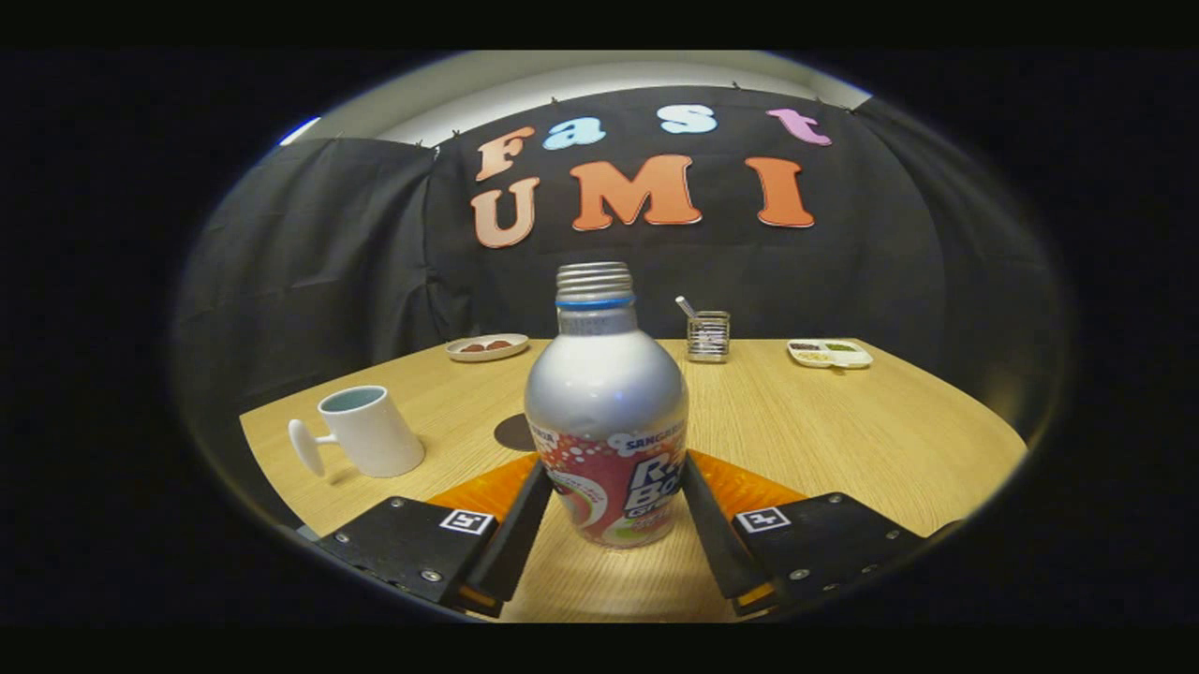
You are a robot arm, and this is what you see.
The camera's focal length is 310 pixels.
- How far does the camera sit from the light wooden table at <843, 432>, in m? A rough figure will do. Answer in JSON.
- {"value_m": 0.26}
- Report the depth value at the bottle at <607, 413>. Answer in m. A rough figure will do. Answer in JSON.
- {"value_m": 0.10}
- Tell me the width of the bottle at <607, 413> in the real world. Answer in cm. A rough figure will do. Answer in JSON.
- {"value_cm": 6}
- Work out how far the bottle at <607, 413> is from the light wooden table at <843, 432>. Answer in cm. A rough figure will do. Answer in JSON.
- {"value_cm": 32}
